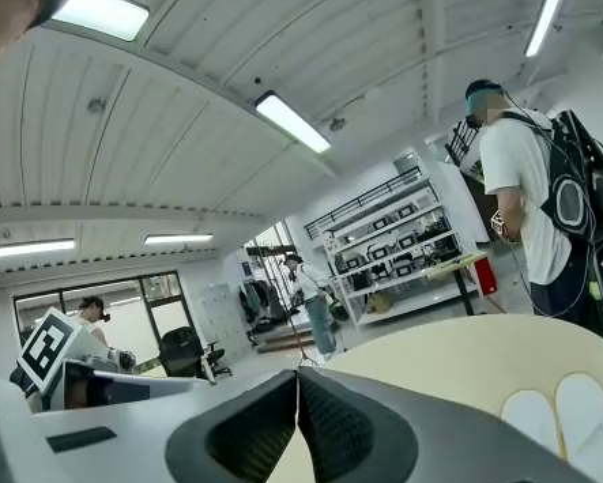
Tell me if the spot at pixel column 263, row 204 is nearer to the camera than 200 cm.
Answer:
no
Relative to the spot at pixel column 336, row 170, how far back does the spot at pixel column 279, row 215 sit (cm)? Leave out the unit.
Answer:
70
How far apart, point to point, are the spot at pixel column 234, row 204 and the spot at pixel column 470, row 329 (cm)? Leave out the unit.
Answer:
381
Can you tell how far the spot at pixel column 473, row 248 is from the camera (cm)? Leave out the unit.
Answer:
267
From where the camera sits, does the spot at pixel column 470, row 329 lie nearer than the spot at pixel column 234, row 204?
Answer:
yes
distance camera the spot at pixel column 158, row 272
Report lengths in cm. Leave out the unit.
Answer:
423
